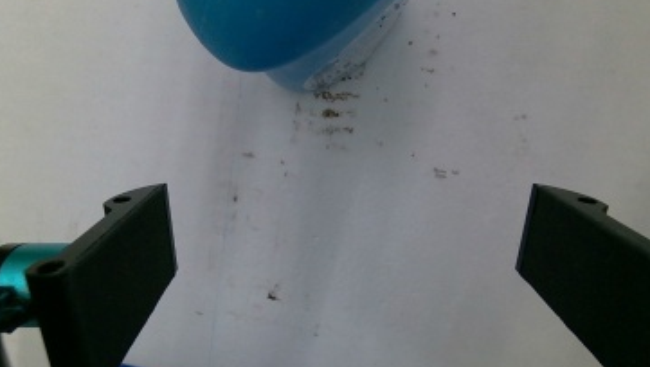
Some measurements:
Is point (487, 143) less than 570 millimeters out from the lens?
Yes
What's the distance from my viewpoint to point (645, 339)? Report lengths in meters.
0.068 meters
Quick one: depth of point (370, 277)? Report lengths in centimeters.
27.2 centimeters
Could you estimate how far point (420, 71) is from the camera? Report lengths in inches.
9.6 inches
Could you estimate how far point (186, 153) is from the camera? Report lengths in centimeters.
26.3 centimeters
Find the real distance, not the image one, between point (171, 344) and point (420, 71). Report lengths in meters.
0.265 meters
